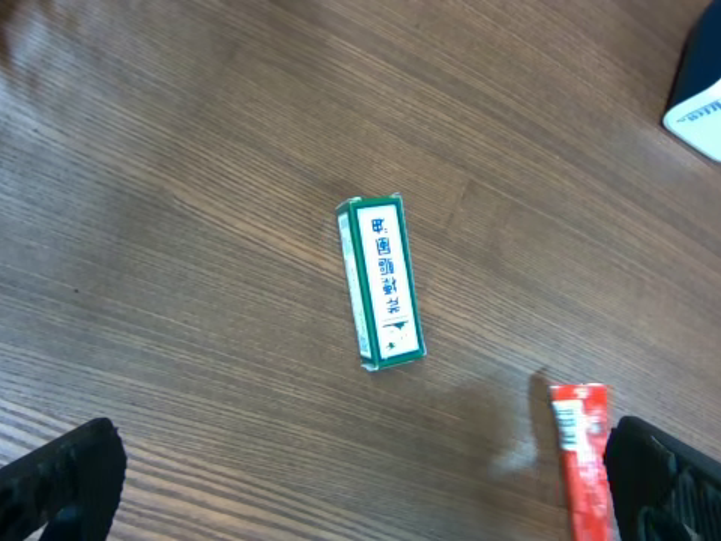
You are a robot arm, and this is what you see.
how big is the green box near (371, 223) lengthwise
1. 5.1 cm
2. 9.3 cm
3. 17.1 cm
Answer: 2
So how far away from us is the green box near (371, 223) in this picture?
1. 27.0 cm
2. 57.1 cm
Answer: 1
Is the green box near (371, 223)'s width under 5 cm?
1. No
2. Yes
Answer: 2
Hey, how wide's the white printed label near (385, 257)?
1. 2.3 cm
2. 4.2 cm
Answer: 1
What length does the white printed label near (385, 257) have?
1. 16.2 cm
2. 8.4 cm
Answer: 2
